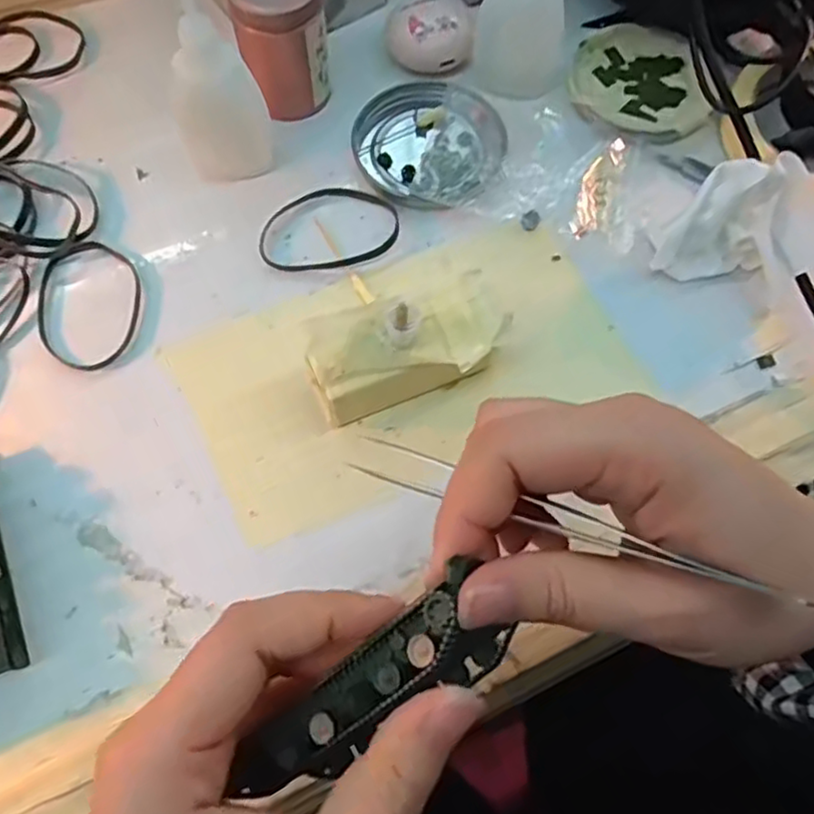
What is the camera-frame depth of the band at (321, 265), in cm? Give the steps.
Edge pixels: (260, 234), (399, 223)
Actual size across the view: about 7.0 cm
Size in pixels = sqrt((399 - 260)^2 + (234 - 223)^2) = 139 px
Focal length: about 670 px
Depth = focal length * actual size / size in pixels = 670 * 7.0 / 139 = 33.7 cm
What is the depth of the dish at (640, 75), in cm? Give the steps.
Edge pixels: (567, 86), (699, 86)
Actual size across the view: about 7.3 cm
Size in pixels = 699 - 567 = 132 px
Depth = focal length * actual size / size in pixels = 670 * 7.3 / 132 = 37.1 cm
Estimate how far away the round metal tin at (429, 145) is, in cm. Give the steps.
Edge pixels: (350, 145), (507, 145)
Actual size across the view: about 8.3 cm
Size in pixels = 507 - 350 = 157 px
Depth = focal length * actual size / size in pixels = 670 * 8.3 / 157 = 35.4 cm
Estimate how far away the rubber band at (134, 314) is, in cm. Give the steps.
Edge pixels: (89, 241), (89, 371)
Actual size across the view: about 6.2 cm
Size in pixels = 371 - 241 = 130 px
Depth = focal length * actual size / size in pixels = 670 * 6.2 / 130 = 32.0 cm
